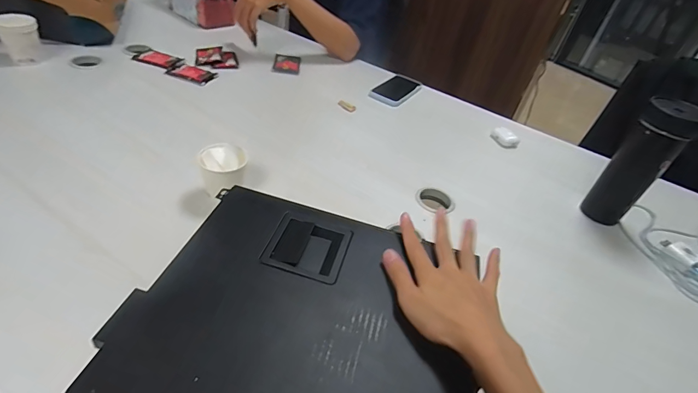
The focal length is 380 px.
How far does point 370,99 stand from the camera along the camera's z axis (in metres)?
0.922

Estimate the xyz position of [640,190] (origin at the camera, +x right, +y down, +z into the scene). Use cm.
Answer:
(49.5, -1.0, 64.9)

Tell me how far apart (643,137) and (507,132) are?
29.3 cm

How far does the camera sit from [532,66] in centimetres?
163.7

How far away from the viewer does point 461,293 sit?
36.2 centimetres

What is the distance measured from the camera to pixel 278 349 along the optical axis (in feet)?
1.098

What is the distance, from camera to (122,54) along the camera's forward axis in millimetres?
892

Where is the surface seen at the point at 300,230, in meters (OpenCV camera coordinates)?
(-0.056, 0.039, 0.440)

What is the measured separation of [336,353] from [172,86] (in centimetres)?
73.9

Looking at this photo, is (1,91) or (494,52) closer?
(1,91)

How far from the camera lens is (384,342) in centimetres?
35.2

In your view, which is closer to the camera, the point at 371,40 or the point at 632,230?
the point at 632,230

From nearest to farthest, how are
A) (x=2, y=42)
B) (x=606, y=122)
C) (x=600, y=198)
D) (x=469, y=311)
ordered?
(x=469, y=311)
(x=600, y=198)
(x=2, y=42)
(x=606, y=122)

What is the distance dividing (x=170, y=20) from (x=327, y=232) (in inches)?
40.75

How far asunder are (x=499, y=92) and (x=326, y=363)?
1689mm

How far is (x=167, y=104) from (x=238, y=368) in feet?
2.333

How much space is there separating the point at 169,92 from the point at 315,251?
0.629 metres

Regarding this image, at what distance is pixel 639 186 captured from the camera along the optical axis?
0.646 metres

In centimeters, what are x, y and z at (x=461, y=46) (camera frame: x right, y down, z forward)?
(50.8, -67.6, 173.1)

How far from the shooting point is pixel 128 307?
34.7cm

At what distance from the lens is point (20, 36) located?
775mm

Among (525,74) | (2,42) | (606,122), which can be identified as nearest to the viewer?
(2,42)
